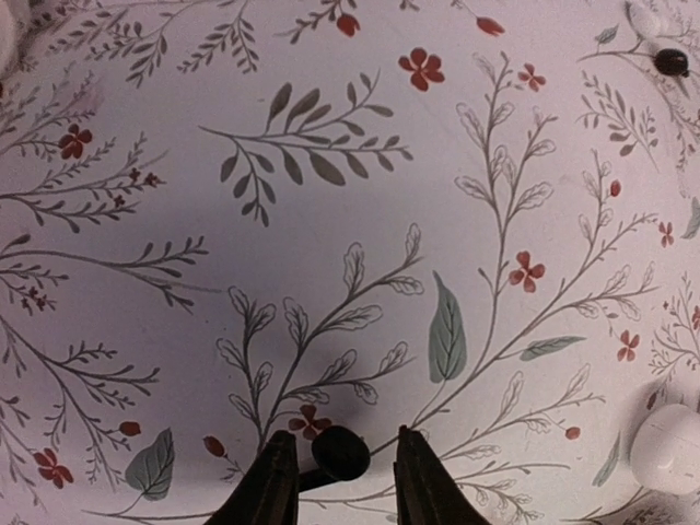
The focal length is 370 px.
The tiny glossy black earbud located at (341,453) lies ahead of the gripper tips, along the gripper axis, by 0.6 centimeters.
